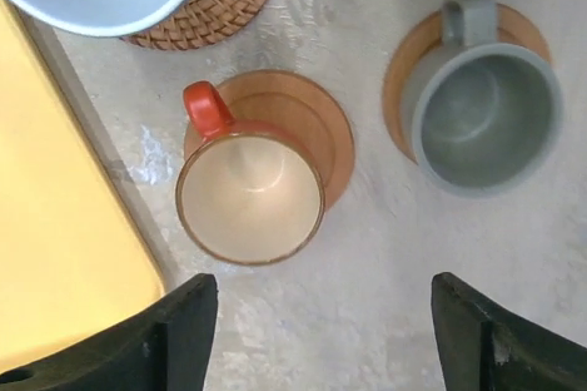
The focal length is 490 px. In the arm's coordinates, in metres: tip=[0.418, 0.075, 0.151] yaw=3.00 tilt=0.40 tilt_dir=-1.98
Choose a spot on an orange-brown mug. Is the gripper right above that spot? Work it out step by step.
Orange-brown mug: pixel (250, 191)
Spot straight below the gripper: (305, 178)
Gap right in the picture ≈ -0.026 m
Gap up in the picture ≈ -0.022 m
Picture right, in the arm's axes = (cos(yaw), sin(yaw)) = (cos(3.00), sin(3.00)) = (-0.990, 0.141)
Picture up, in the arm's axes = (-sin(yaw), cos(yaw)) = (-0.141, -0.990)
Move = gap right × picture right + gap up × picture up = -0.026 × (-0.990, 0.141) + (-0.022) × (-0.141, -0.990) = (0.029, 0.018) m
New position = tip + move = (0.418, 0.075) + (0.029, 0.018) = (0.447, 0.093) m
Length of the move = √(0.029² + 0.018²) = 0.034 m
Lined up (within 0.02 m)? 0.034 ≥ 0.02, so no
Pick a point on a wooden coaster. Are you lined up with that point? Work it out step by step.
Wooden coaster: pixel (284, 99)
Spot straight below the gripper: (305, 178)
Gap right in the picture ≈ -0.006 m
Gap up in the picture ≈ 0.022 m
Picture right, in the arm's axes = (cos(yaw), sin(yaw)) = (cos(3.00), sin(3.00)) = (-0.990, 0.141)
Picture up, in the arm's axes = (-sin(yaw), cos(yaw)) = (-0.141, -0.990)
Move = gap right × picture right + gap up × picture up = -0.006 × (-0.990, 0.141) + 0.022 × (-0.141, -0.990) = (0.003, -0.023) m
New position = tip + move = (0.418, 0.075) + (0.003, -0.023) = (0.421, 0.052) m
Length of the move = √(0.003² + (-0.023)²) = 0.023 m
Lined up (within 0.02 m)? 0.023 ≥ 0.02, so no
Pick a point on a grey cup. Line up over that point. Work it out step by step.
Grey cup: pixel (482, 105)
Spot straight below the gripper: (305, 178)
Gap right in the picture ≈ 0.094 m
Gap up in the picture ≈ 0.018 m
Picture right, in the arm's axes = (cos(yaw), sin(yaw)) = (cos(3.00), sin(3.00)) = (-0.990, 0.141)
Picture up, in the arm's axes = (-sin(yaw), cos(yaw)) = (-0.141, -0.990)
Move = gap right × picture right + gap up × picture up = 0.094 × (-0.990, 0.141) + 0.018 × (-0.141, -0.990) = (-0.096, -0.005) m
New position = tip + move = (0.418, 0.075) + (-0.096, -0.005) = (0.322, 0.070) m
Length of the move = √((-0.096)² + (-0.005)²) = 0.096 m
Already lined up (within 0.02 m)? 0.096 ≥ 0.02, so no
